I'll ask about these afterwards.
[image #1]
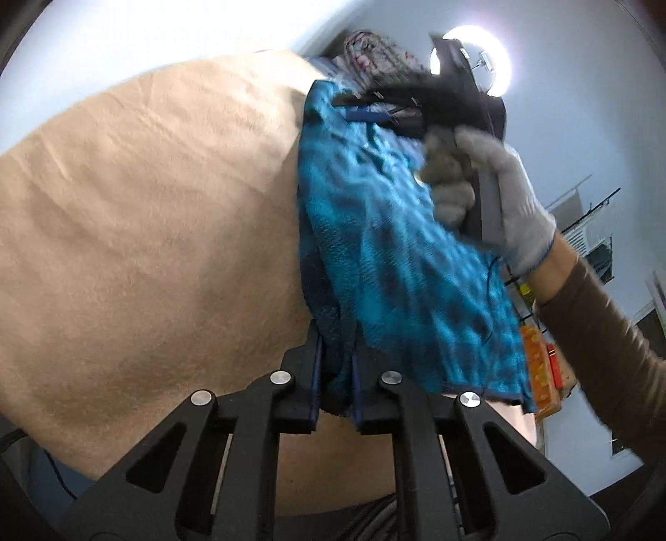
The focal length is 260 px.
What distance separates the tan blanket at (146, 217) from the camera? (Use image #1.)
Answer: 10.9cm
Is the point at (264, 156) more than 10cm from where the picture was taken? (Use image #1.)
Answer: Yes
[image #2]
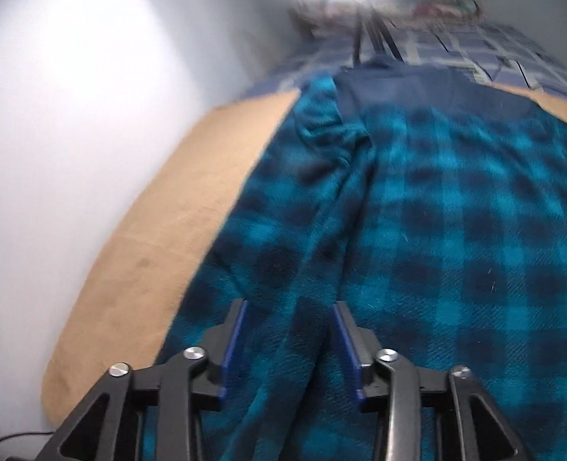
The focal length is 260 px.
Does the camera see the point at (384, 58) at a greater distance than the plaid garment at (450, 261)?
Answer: Yes
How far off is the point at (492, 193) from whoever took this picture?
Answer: 16.9cm
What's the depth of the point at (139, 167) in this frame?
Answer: 42.4cm
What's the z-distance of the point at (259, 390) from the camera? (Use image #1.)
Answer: 7.1cm
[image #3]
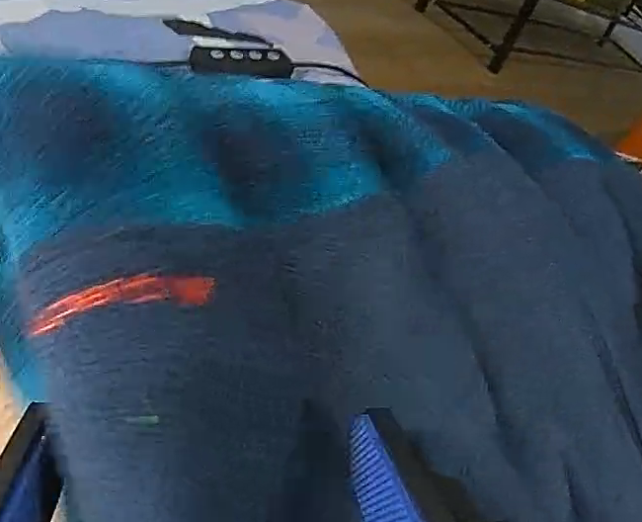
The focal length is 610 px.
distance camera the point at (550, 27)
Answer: 231.9cm
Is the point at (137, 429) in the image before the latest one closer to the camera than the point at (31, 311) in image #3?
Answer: Yes
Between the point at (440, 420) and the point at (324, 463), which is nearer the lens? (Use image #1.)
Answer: The point at (440, 420)
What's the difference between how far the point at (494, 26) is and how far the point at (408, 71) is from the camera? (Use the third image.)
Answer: 49.0cm
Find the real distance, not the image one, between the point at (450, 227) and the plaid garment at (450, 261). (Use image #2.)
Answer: 3.0cm
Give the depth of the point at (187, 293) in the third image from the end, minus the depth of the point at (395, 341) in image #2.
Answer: -2.7cm
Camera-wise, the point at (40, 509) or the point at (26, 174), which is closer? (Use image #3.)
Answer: The point at (40, 509)
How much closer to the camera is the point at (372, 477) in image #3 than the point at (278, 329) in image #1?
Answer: 3.4cm
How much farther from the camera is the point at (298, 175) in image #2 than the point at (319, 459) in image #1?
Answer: 14.4cm
